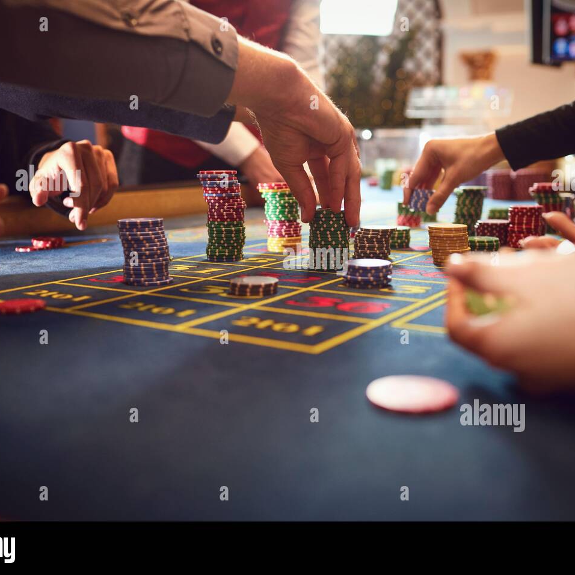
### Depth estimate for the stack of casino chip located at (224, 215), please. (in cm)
Approx. 81.2 cm.

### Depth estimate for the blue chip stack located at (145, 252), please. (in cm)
Approx. 69.8 cm.

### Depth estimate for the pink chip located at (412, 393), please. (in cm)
Approx. 46.5 cm.

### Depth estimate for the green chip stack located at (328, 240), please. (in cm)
Approx. 75.6 cm.

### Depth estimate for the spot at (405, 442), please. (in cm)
Approx. 43.6 cm.

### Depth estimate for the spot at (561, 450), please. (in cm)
Approx. 42.6 cm.

